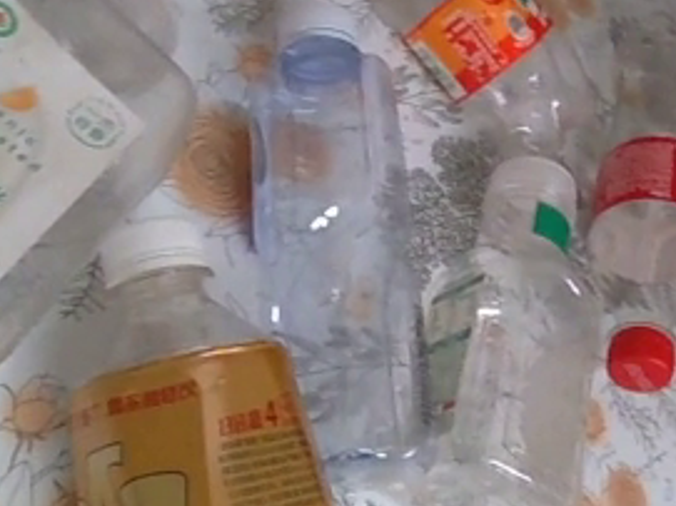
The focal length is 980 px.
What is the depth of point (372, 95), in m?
0.360
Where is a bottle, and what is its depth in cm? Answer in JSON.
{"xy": [340, 300], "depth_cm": 33.9}
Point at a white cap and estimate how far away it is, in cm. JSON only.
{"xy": [135, 250], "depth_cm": 28.1}
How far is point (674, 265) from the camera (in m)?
0.468
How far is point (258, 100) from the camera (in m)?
0.372
